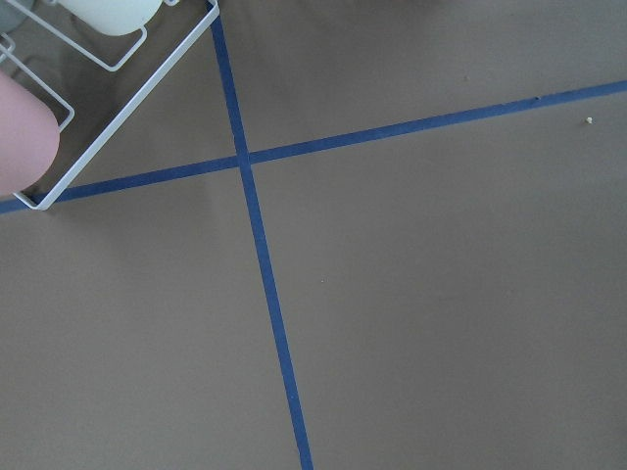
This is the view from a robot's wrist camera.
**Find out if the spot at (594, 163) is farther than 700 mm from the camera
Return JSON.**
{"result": false}

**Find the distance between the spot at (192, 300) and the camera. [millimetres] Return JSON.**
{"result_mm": 387}

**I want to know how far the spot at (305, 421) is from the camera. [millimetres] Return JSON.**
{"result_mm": 392}

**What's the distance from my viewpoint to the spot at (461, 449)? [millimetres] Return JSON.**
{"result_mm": 400}

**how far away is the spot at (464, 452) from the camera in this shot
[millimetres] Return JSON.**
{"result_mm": 401}

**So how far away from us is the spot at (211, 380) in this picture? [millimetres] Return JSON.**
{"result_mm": 387}

